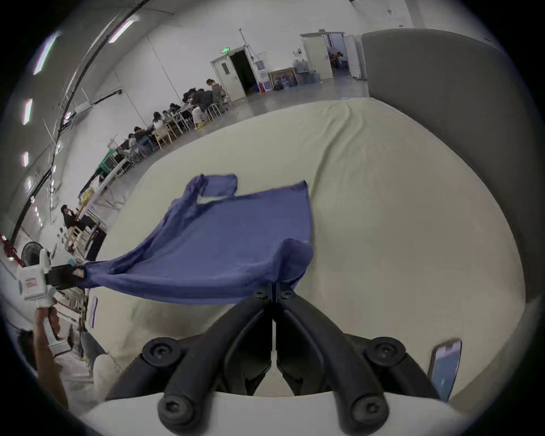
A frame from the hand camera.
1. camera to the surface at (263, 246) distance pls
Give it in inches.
12.9 inches
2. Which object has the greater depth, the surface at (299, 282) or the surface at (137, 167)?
the surface at (137, 167)
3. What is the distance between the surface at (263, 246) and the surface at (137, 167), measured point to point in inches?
260.1 inches
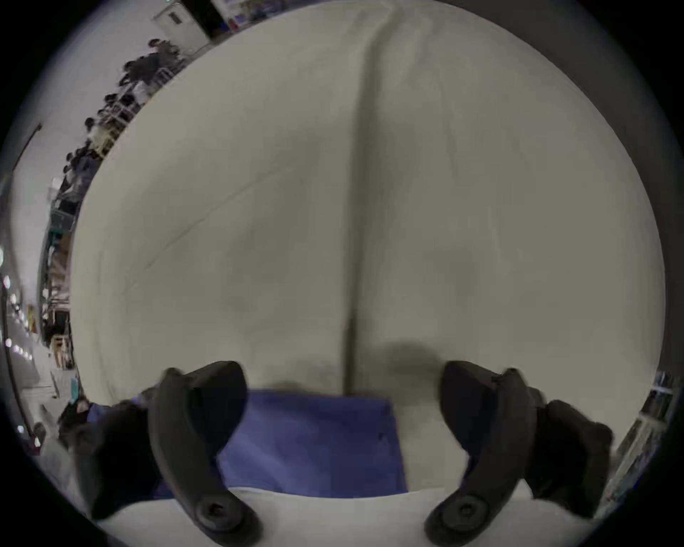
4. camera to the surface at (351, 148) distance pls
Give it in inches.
4.6 inches
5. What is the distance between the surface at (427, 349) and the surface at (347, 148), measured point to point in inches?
5.2 inches
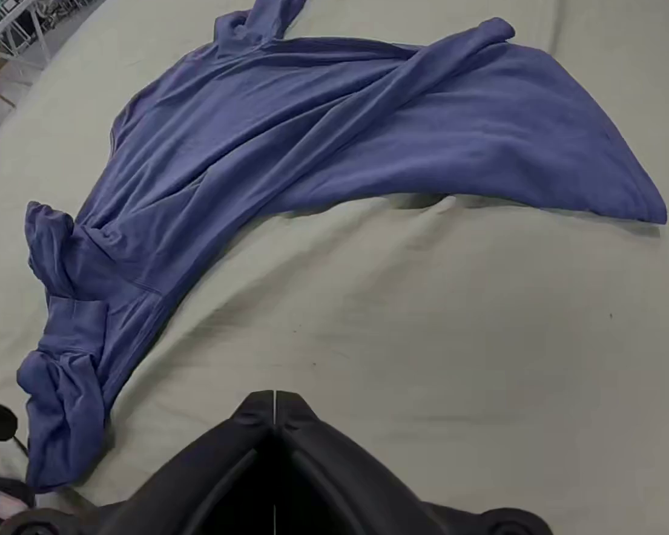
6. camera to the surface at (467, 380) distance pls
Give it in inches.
7.2 inches
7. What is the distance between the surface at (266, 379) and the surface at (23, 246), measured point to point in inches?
16.4 inches
